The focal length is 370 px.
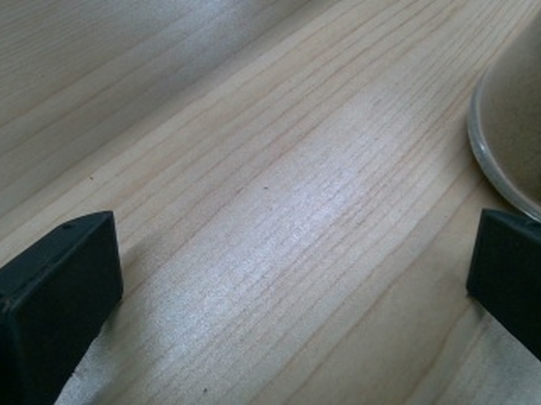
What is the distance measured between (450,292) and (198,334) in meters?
0.084

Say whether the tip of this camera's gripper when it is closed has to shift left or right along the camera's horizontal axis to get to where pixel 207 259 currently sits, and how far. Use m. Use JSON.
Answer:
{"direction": "left", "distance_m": 0.027}

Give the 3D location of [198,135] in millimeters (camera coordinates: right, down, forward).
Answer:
(-30, -28, 151)

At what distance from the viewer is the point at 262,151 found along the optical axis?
5.85 inches

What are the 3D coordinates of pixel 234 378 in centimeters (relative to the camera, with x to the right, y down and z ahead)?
(-1.1, 5.3, 11.0)

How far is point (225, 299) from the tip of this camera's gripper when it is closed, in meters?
0.032

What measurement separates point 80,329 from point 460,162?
5.66 inches

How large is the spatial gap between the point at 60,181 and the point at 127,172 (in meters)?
0.026

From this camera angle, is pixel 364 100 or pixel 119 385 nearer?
pixel 119 385

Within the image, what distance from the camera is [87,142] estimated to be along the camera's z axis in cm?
14.8

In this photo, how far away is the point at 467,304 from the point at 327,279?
0.152 feet

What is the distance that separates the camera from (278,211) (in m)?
0.136

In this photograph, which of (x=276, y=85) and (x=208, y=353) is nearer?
(x=208, y=353)

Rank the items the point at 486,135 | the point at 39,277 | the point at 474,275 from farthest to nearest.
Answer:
the point at 486,135 > the point at 474,275 > the point at 39,277

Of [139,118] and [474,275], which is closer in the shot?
[474,275]

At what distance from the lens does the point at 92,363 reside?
11.0 centimetres

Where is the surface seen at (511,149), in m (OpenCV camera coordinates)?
(0.082, -0.018, 0.129)

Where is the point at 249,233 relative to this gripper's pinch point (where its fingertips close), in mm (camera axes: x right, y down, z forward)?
(-13, 4, 18)

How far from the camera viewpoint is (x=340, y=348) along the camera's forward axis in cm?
11.5

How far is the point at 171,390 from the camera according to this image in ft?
0.353

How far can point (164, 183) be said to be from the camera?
140mm

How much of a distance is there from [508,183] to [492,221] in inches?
2.18

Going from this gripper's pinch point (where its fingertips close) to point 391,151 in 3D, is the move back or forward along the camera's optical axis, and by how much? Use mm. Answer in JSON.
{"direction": "forward", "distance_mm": 37}

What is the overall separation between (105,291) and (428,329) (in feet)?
0.320

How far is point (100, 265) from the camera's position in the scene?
0.268 ft

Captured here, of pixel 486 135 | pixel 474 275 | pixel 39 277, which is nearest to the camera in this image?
pixel 39 277

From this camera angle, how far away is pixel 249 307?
0.393 ft
